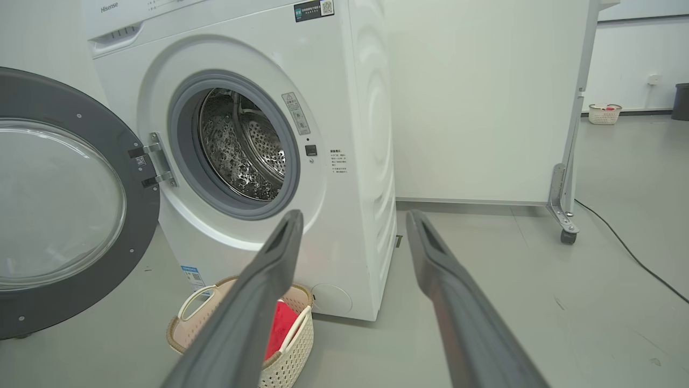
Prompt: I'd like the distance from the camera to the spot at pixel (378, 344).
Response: 68.0 cm

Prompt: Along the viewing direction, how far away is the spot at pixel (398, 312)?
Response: 76.2 cm

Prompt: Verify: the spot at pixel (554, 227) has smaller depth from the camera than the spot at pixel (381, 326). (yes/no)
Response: No

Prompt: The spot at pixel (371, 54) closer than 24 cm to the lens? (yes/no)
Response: No

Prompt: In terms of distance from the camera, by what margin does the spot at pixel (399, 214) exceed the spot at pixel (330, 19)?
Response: 85.4 cm

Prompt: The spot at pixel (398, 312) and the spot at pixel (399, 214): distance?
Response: 59.5 cm

